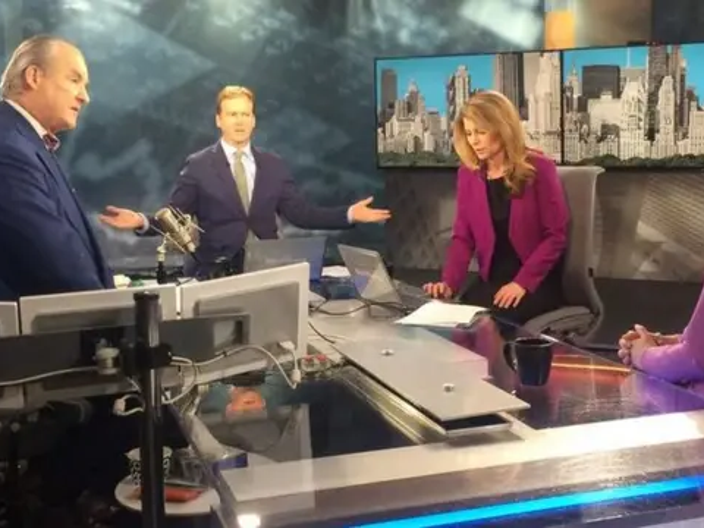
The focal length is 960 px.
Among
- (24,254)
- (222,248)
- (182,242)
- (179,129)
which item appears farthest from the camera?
(179,129)

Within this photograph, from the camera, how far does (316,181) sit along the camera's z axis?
24.0ft

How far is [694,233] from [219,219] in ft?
11.4

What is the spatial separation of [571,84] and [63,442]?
455 cm

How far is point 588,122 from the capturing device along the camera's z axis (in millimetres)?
6233

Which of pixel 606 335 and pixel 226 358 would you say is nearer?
pixel 226 358

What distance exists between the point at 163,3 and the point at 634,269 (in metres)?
3.73

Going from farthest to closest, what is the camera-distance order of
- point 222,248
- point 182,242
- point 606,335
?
point 606,335
point 222,248
point 182,242

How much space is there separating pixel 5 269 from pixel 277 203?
1.87m

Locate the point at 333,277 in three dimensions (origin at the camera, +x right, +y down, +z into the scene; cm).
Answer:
(-7, 5, 355)

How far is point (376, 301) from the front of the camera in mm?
3042

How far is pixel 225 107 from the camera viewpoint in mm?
4295

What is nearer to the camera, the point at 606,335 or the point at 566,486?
the point at 566,486

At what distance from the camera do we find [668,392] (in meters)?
1.99

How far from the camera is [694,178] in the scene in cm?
619

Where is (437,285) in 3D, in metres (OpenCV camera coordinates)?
(0.30, 0.07, 3.37)

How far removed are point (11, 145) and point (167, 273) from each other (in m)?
0.97

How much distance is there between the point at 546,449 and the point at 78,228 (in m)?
1.77

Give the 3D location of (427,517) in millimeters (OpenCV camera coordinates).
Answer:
(113, 379, 1440)

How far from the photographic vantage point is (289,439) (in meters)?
1.76

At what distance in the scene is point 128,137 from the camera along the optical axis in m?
6.75

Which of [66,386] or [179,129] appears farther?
[179,129]

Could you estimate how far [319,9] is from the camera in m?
7.07
